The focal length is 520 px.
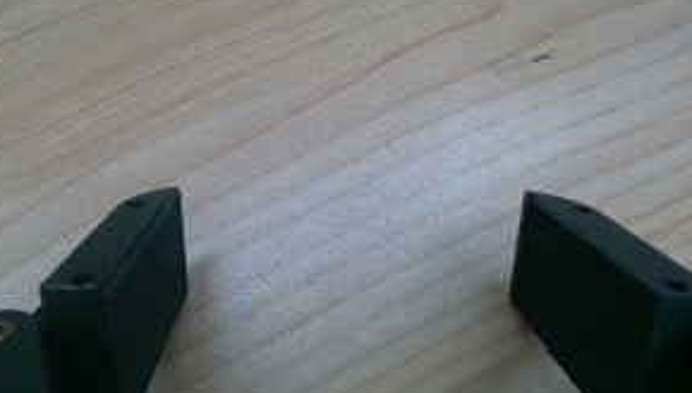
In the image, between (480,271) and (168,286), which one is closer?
(168,286)

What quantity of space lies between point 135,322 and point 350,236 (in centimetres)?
5.5

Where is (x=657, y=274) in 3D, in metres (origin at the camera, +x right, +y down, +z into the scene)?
(0.039, 0.010, 0.069)

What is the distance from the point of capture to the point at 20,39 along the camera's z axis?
135mm

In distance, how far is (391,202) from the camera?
120 mm

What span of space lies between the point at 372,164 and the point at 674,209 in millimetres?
69

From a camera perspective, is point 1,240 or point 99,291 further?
point 1,240

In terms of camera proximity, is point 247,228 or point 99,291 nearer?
point 99,291

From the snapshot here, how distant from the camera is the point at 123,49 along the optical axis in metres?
0.136

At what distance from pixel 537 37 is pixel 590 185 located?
0.156ft

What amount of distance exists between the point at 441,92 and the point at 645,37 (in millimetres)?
63

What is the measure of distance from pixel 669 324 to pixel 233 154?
0.297ft

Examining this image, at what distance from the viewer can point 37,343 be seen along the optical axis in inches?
2.30

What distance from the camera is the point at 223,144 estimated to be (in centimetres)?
12.3

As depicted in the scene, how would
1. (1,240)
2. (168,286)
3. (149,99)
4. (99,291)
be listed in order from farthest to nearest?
(149,99) > (1,240) > (168,286) > (99,291)

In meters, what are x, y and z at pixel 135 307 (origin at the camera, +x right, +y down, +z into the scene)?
(-0.029, 0.016, 0.070)

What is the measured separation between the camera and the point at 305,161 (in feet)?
0.404

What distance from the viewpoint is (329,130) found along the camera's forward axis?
0.128 m

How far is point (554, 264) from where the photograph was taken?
84 millimetres

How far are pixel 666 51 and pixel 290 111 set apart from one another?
10.5 centimetres

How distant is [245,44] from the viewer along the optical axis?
140mm

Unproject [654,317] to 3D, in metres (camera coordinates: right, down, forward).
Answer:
(0.037, 0.014, 0.065)

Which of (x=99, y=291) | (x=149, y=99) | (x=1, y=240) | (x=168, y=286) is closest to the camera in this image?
(x=99, y=291)
